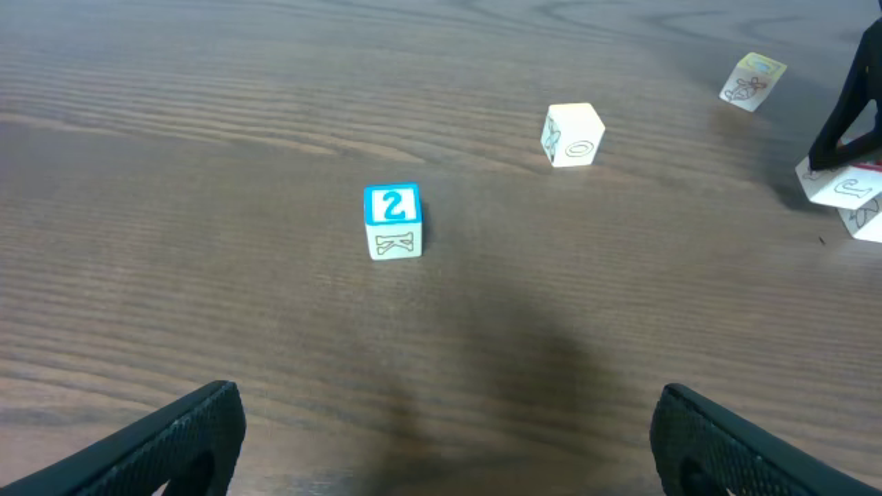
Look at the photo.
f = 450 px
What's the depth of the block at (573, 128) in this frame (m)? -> 0.290 m
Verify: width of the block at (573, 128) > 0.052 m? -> no
